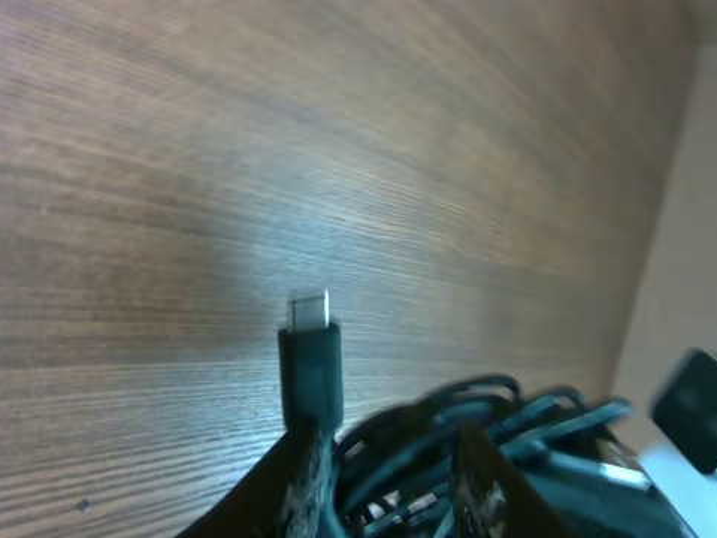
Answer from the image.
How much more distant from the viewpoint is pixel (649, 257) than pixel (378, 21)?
Pixel (649, 257) is 45.0 centimetres farther back.
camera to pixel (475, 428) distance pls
Its depth is about 8.4 centimetres.
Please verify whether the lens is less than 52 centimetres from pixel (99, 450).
Yes
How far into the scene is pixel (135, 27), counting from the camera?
It's 20.1 centimetres away.
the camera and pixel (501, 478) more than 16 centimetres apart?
No
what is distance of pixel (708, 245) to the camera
About 67.7 centimetres.
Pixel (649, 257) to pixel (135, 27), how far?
Roughly 76.8 centimetres in a straight line.
